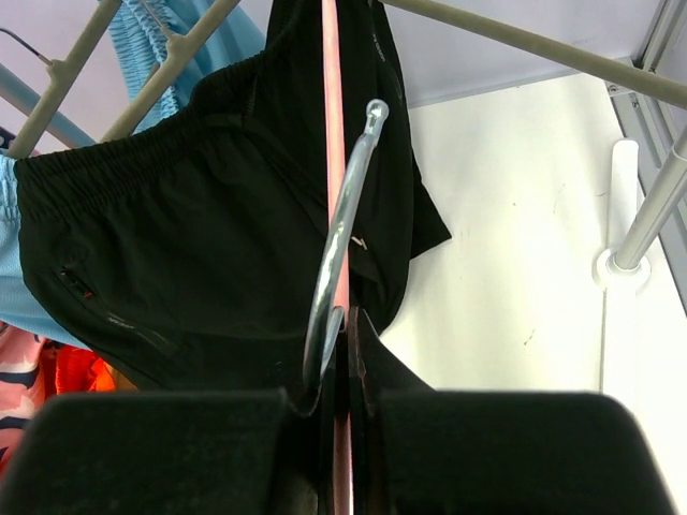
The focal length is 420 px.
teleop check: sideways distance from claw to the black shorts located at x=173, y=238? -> The lateral shift required before the jaws line up with the black shorts is 12.1 cm left.
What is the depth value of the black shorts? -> The black shorts lie at roughly 29.7 cm from the camera.
